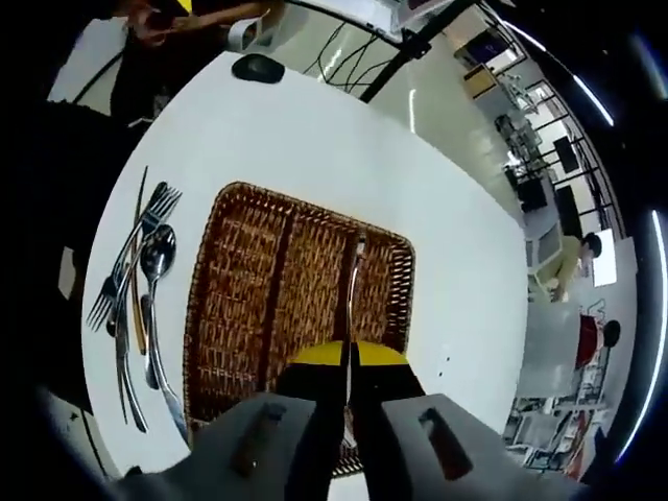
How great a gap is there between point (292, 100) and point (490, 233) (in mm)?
593

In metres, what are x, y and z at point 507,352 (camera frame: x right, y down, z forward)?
(0.521, 0.351, 0.501)

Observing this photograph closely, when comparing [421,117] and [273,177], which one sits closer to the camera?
[273,177]

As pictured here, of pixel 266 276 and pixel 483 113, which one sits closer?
pixel 266 276

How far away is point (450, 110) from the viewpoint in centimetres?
234.2

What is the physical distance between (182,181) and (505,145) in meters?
5.240

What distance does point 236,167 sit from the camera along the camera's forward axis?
0.249 metres

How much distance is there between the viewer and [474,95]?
2948 millimetres

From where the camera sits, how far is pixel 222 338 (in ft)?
0.650

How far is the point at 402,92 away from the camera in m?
1.870

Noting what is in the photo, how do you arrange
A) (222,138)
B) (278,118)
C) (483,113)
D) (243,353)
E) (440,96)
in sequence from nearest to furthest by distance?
(243,353), (222,138), (278,118), (440,96), (483,113)

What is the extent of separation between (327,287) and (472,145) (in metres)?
3.010

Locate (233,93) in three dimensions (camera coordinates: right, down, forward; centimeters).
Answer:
(-18.6, -24.7, 26.1)

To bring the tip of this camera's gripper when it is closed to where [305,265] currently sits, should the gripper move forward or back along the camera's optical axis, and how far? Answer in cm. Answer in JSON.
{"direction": "forward", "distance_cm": 13.5}

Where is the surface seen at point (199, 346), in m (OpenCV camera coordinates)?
(-0.162, 0.113, 0.183)

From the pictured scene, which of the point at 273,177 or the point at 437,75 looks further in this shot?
the point at 437,75

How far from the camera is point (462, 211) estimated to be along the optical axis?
1.555 feet

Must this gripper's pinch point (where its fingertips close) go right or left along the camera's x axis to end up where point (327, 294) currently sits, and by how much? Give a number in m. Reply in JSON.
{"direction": "left", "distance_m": 0.035}

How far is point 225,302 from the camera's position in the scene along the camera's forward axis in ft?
0.688

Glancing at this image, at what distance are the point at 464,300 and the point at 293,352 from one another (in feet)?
1.192

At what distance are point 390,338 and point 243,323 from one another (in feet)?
0.623

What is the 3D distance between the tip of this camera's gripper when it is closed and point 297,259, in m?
0.154

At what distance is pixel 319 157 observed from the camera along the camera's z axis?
1.022 feet

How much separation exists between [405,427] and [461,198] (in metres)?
0.544

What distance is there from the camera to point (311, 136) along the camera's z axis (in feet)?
1.026

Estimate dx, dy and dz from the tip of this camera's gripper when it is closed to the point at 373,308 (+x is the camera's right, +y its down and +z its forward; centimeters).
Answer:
(2.6, 3.4, 16.5)

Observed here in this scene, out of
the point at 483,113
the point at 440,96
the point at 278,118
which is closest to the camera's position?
the point at 278,118
